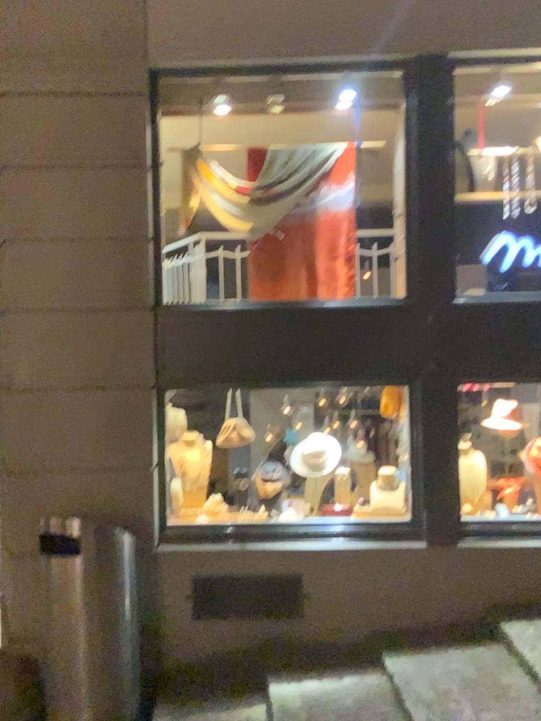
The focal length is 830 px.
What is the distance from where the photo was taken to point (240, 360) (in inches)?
195

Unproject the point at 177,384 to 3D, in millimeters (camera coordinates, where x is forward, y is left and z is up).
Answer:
(4960, 558, -142)

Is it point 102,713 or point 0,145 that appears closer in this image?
point 102,713

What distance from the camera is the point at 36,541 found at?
14.7 ft

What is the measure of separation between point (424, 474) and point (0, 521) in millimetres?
2480

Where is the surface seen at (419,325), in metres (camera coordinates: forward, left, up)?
(4.95, -0.88, 0.21)

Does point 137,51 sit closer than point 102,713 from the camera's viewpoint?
No

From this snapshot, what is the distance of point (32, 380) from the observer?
476 cm

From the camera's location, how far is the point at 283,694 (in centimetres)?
438

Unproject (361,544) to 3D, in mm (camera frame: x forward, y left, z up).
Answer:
(4892, -526, -1069)

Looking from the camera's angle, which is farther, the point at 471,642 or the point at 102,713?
the point at 471,642

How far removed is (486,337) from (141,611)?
102 inches

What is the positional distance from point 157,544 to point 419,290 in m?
2.15

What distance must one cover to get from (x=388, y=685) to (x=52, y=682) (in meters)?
1.75

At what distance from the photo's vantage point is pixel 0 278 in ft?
15.5

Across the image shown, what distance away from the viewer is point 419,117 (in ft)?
16.1

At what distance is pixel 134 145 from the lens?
4765 millimetres

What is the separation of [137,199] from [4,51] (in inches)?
44.8

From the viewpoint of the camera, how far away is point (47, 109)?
471 centimetres

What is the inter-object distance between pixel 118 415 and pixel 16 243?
116cm

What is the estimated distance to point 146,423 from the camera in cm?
483
